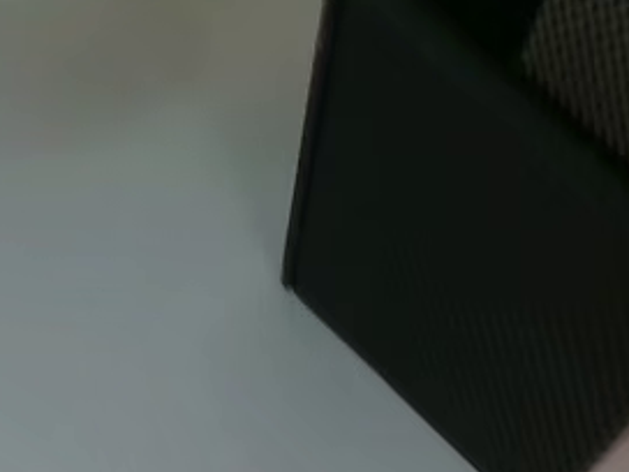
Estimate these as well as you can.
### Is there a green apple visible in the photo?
No

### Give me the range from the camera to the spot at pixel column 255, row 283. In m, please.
0.285 m

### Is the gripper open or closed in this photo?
It cannot be determined

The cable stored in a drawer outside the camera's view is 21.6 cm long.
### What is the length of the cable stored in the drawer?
21.6 cm

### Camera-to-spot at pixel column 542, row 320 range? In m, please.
0.213 m

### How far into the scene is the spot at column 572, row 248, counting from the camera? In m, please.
0.193 m

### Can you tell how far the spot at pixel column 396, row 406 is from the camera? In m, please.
0.276 m

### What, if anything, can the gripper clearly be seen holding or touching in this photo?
Nothing can be clearly identified

